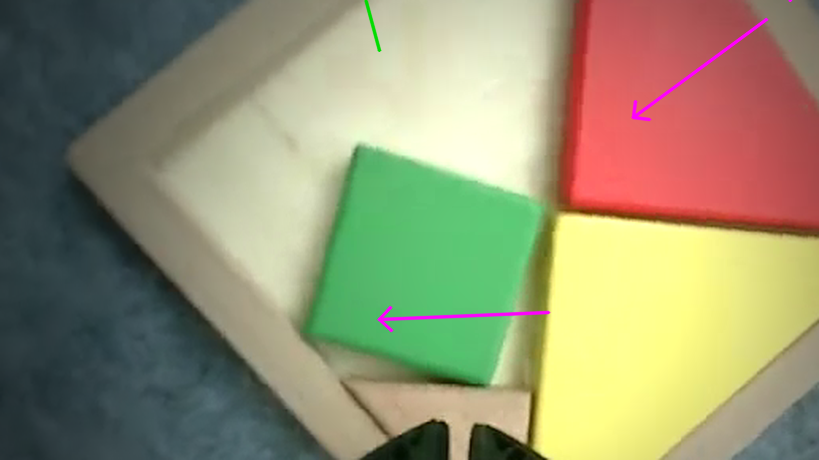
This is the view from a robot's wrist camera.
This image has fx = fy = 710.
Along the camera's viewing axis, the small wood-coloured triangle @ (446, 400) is 13.8 centimeters out.
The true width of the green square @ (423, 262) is 3.6 centimeters.
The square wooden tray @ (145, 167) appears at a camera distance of 12.4 centimeters.
